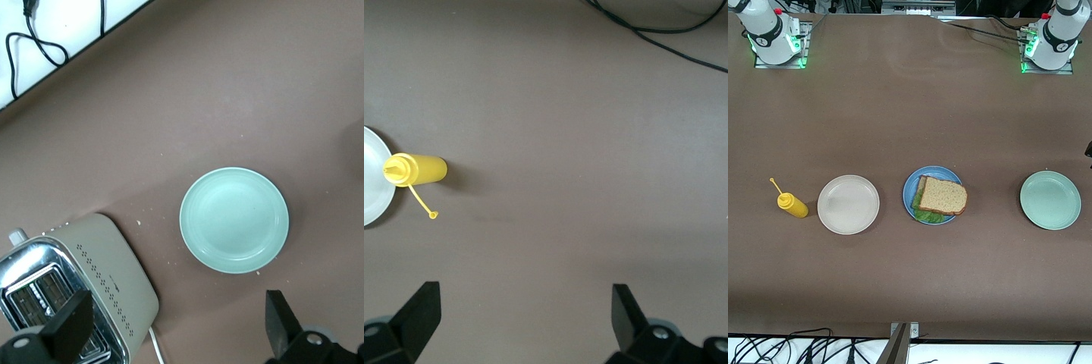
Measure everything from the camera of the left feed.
I'd like the distance from the camera to the spot at pixel x=281, y=333. (Unit: centimeters) Format: JSON
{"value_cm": 11.6}
At what distance from the camera does the spot at pixel x=252, y=242 appear, in centimeters? Format: JSON
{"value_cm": 54.1}
is the spot at pixel x=117, y=148 further away than 110 cm from cam
Format: JSON
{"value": false}
how far apart the spot at pixel x=117, y=148 and the spot at pixel x=122, y=164
(Unit: centimeters) Format: JSON
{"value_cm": 3.3}
